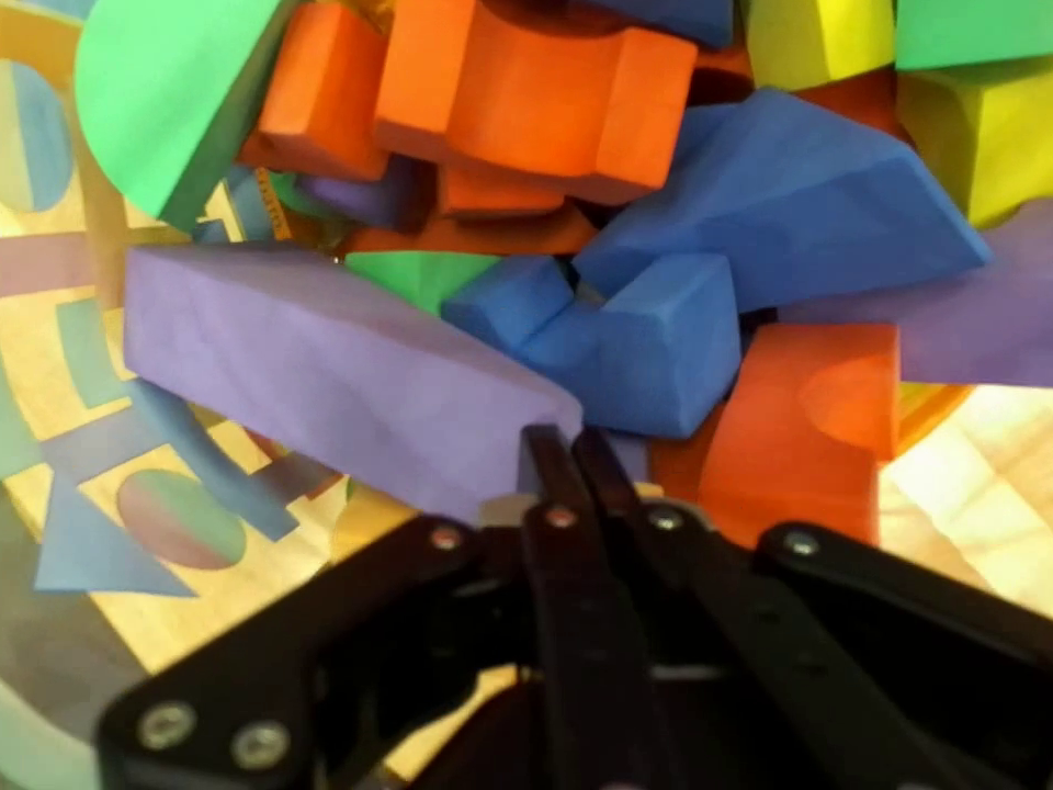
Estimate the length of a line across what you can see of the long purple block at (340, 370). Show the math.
Actual span ≈ 4.7 cm
Edge pixels: (301, 453), (380, 287)
Span in pixels = √((380 − 301)² + (453 − 287)²) = 184 px
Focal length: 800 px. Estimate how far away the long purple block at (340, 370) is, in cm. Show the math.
Distance from the camera = focal length × actual span ÷ span in pixels = 800 × 4.7 ÷ 184 = 20.4 cm
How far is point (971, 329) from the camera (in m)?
0.169
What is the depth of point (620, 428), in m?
0.184
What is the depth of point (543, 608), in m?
0.097
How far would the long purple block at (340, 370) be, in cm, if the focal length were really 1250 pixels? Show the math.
Distance from the camera = focal length × actual span ÷ span in pixels = 1250 × 4.7 ÷ 184 = 31.9 cm
